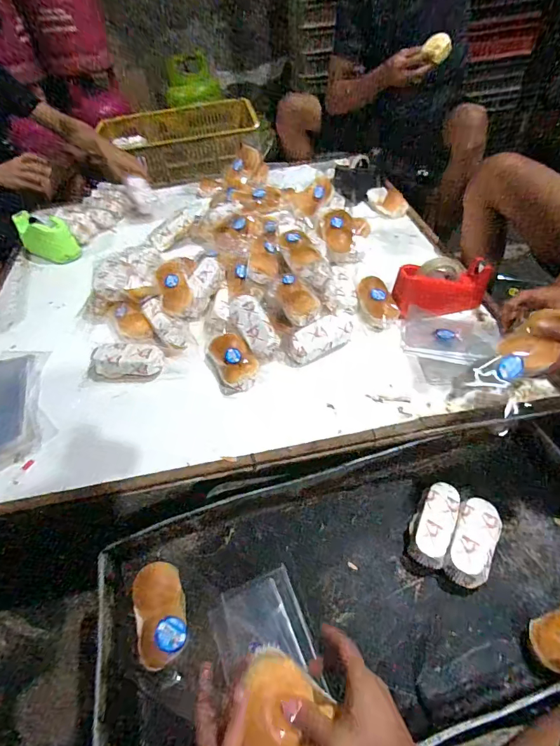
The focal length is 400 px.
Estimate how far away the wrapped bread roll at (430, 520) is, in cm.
68.3
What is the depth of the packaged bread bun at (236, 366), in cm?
80.5
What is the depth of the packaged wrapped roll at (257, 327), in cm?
82.8
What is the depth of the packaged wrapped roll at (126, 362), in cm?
82.8
